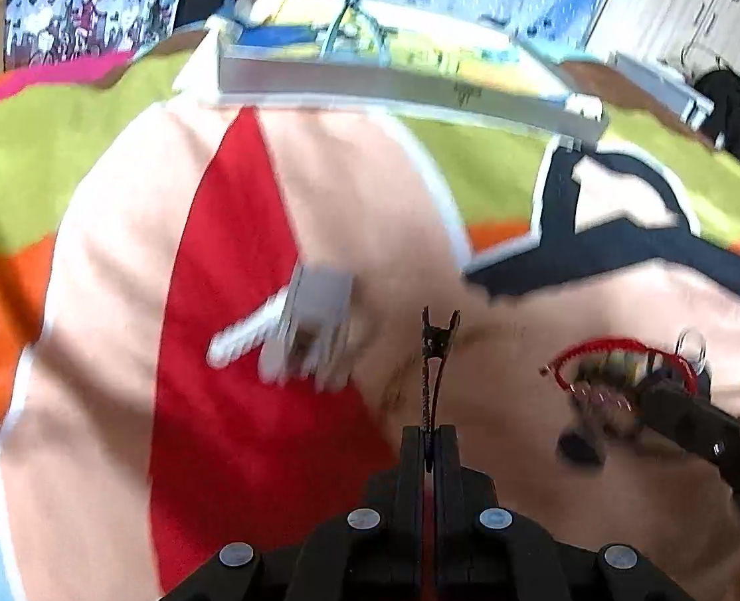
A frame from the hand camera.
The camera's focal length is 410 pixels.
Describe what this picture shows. A black gripper is over a colourful cloth with a pale grey clip-like object, a cluster of small items with a red band, and a shallow box-like object at the back.
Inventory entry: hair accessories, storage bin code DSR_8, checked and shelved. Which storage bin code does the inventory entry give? DSR_8
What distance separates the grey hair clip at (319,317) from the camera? 18.5 cm
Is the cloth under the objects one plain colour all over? No, it has areas of several different colours.
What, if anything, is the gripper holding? It is holding a thin, dark clip-like object.
